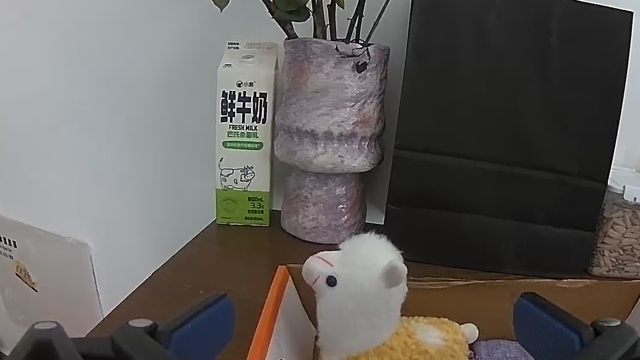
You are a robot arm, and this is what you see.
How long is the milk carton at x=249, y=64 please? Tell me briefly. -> 9.2 inches or so.
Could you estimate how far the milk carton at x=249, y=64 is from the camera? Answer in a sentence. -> It's roughly 19.7 inches from the lens.
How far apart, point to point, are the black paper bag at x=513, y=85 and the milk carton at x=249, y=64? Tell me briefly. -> Around 12.1 inches, point to point.
